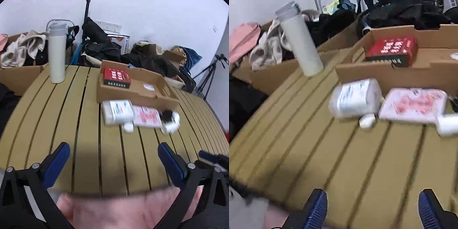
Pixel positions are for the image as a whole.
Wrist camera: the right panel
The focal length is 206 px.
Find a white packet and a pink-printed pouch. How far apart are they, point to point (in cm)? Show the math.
White packet: at (355, 98), depth ~ 33.0 cm
Pink-printed pouch: at (413, 105), depth ~ 32.6 cm
Gap across the image ~ 9.5 cm
Depth gap = 33.0 - 32.6 = 0.4 cm
Total distance = sqrt(gap across the image**2 + depth gap**2) = sqrt(9.5**2 + 0.4**2) = 9.5 cm
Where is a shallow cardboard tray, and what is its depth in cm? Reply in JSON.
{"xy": [443, 72], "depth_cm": 31.0}
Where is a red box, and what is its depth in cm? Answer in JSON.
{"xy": [391, 48], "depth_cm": 45.7}
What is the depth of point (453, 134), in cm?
28.5
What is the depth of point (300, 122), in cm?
40.5
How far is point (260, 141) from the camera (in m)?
0.41
